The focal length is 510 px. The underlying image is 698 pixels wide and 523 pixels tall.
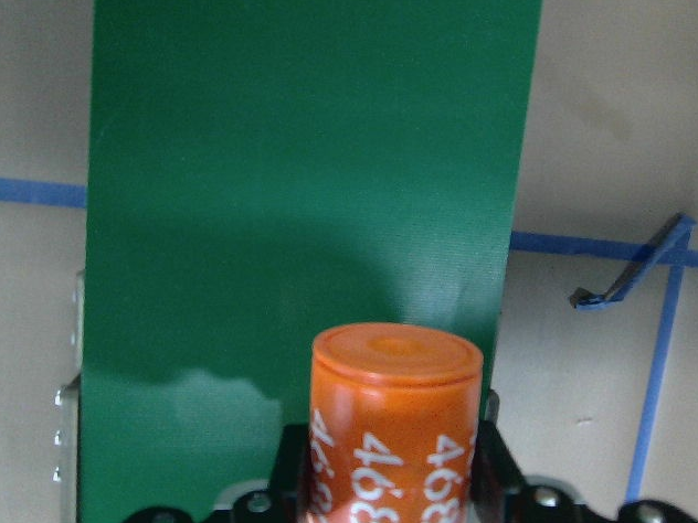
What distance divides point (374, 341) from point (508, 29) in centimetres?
12.2

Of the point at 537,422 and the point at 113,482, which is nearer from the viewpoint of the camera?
the point at 113,482

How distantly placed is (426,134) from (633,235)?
17.8 cm

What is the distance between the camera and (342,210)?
0.592ft

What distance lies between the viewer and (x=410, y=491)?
0.425 feet

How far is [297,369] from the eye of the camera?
186 millimetres

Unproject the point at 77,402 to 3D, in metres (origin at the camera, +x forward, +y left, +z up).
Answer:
(0.175, 0.092, -0.048)

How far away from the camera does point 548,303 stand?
0.29 meters

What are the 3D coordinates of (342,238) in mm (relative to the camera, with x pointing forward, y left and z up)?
(182, 2, 8)

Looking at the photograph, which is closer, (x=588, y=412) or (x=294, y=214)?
(x=294, y=214)

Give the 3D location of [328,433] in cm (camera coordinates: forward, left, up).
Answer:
(13.5, 0.5, -4.5)

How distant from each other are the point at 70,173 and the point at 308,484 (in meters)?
0.17

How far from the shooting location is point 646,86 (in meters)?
0.28

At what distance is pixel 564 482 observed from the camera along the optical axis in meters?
0.31

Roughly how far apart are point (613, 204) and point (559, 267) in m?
0.05

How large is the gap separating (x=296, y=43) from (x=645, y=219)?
23.0cm

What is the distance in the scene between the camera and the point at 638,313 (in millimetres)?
301

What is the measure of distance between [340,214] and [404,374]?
0.07 m

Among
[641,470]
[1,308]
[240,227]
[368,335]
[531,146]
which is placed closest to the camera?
[368,335]

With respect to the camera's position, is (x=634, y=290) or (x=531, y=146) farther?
(x=634, y=290)

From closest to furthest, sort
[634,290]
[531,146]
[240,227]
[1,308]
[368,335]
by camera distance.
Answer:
1. [368,335]
2. [240,227]
3. [1,308]
4. [531,146]
5. [634,290]

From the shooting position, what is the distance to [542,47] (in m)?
0.26

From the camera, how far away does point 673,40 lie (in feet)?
0.91
